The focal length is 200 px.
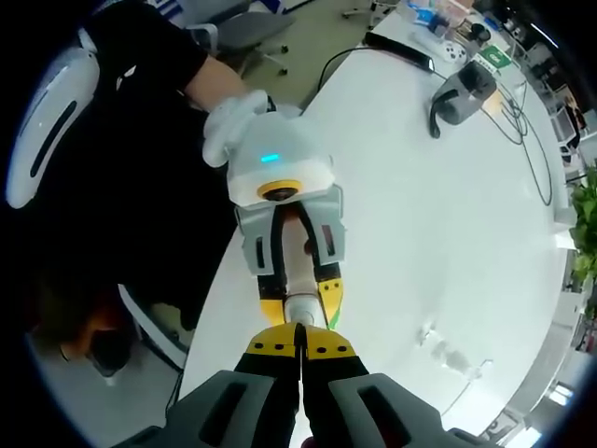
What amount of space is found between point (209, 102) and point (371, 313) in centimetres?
39.1

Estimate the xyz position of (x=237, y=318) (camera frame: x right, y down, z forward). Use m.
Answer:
(-0.089, 0.113, 0.225)

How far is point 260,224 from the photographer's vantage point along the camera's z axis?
0.167 m

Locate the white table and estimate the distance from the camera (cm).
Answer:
(438, 233), 24.2 cm

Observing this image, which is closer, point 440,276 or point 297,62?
point 440,276

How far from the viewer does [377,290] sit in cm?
23.6

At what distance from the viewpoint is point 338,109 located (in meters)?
0.248

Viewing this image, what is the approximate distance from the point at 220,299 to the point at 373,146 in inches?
11.32

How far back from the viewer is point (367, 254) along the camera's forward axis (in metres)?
0.238

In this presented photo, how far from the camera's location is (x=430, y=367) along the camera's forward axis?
230 millimetres

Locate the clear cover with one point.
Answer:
(446, 353)

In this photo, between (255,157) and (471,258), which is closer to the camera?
(255,157)

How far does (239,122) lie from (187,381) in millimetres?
376

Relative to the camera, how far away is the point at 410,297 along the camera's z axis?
0.236 metres

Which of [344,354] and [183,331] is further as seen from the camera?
[183,331]

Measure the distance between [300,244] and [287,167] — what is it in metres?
0.132

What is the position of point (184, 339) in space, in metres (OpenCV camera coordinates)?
(-0.215, 0.190, 0.259)

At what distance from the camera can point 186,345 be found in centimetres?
25.8

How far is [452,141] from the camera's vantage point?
9.94 inches
